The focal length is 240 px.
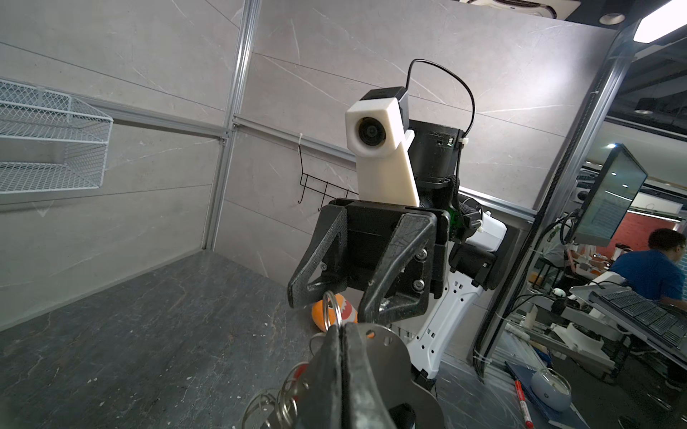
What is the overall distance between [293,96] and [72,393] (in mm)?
810

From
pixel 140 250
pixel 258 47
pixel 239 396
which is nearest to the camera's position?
pixel 239 396

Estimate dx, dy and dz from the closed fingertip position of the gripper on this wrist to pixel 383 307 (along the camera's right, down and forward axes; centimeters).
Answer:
(2.3, 0.4, 4.1)

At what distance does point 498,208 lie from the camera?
2.223ft

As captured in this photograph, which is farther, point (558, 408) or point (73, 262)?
point (558, 408)

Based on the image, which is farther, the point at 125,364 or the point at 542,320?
the point at 542,320

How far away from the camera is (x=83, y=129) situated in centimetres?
45.0

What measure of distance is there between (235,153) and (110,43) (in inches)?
17.02

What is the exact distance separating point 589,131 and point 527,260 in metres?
0.337

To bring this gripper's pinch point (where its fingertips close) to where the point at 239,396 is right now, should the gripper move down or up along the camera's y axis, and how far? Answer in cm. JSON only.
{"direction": "down", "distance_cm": 30.3}

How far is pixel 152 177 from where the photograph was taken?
673 millimetres

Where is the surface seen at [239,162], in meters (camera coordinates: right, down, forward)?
(-0.389, -0.143, 0.899)

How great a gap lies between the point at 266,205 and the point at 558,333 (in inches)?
53.68

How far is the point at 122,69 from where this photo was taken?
530mm

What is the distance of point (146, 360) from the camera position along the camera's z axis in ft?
1.572

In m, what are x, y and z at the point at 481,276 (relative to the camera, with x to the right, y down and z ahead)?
(0.264, 0.130, 0.459)

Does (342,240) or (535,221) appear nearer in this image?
(342,240)

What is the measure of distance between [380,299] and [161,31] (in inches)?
30.68

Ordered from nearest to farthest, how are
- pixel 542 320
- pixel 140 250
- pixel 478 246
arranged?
pixel 478 246 → pixel 140 250 → pixel 542 320

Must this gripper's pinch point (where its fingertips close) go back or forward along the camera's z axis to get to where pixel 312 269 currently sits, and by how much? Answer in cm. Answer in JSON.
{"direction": "forward", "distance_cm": 5.4}

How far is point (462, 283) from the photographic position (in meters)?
0.474

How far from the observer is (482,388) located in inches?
26.70

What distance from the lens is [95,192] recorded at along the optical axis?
556mm

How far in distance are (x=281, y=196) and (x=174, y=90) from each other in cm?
41.6

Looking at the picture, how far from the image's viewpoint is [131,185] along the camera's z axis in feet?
2.053

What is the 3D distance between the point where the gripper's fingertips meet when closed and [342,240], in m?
0.096

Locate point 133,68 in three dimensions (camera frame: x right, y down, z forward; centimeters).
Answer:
(-48.2, -28.8, 54.9)
